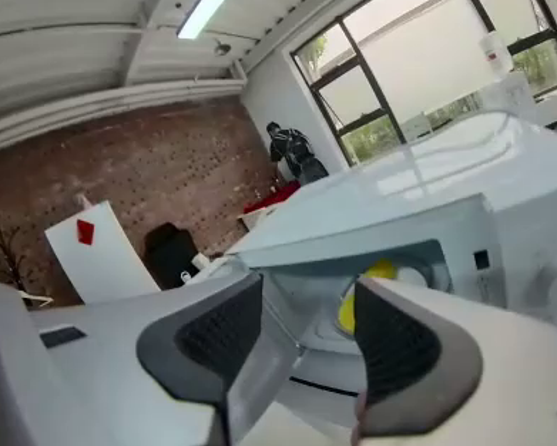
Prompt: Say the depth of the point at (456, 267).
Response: ~0.16 m.

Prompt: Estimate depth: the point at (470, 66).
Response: ~1.50 m.

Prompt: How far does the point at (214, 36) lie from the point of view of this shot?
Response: ~2.02 m.

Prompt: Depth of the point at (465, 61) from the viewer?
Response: ~1.51 m.

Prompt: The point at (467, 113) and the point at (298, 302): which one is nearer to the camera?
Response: The point at (298, 302).

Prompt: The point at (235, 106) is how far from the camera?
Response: ~3.22 m.

